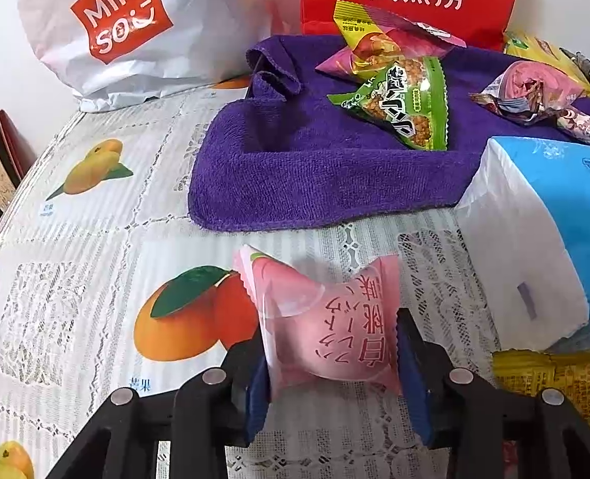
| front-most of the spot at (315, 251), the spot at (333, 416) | the spot at (333, 416) |
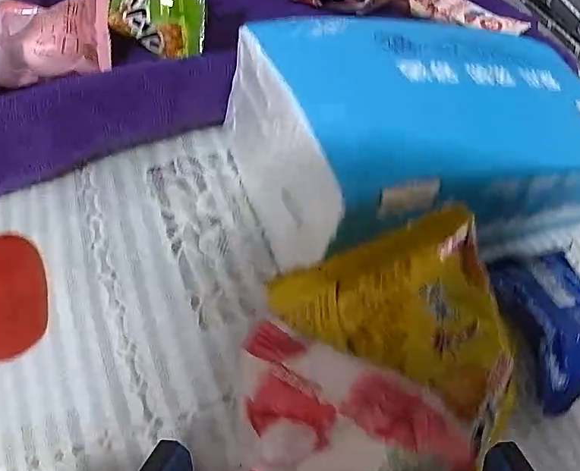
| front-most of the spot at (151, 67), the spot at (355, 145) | the spot at (355, 145) |
